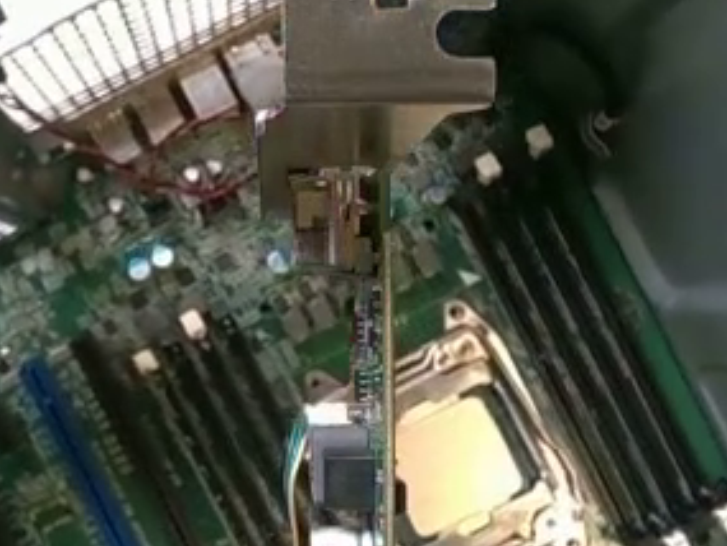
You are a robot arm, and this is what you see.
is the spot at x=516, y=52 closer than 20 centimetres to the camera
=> Nope
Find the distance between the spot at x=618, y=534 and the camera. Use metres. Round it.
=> Around 0.37 metres.
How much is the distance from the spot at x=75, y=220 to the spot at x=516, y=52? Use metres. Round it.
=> My estimate is 0.17 metres.
